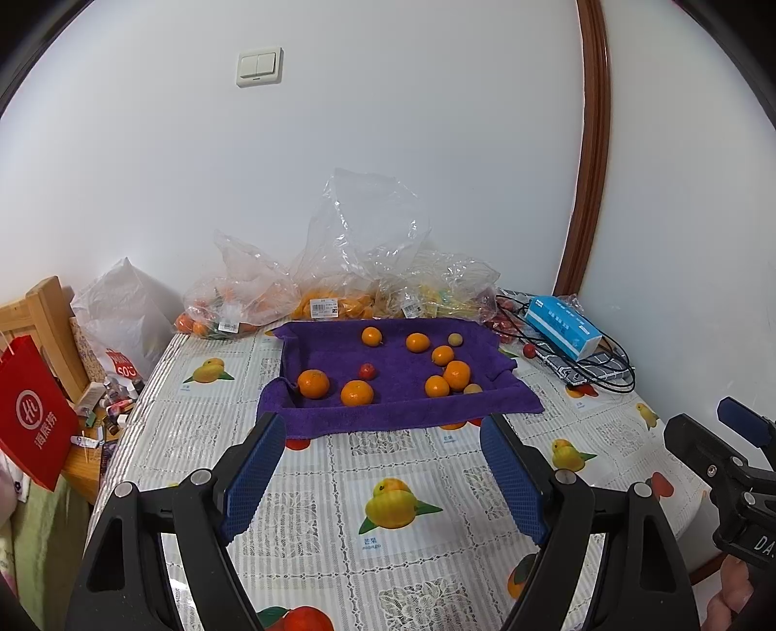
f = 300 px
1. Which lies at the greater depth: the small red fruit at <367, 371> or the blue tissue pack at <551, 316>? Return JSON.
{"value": "blue tissue pack"}
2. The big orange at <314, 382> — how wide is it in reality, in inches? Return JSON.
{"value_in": 1.6}
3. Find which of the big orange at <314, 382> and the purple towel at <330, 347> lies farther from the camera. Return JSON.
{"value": "purple towel"}
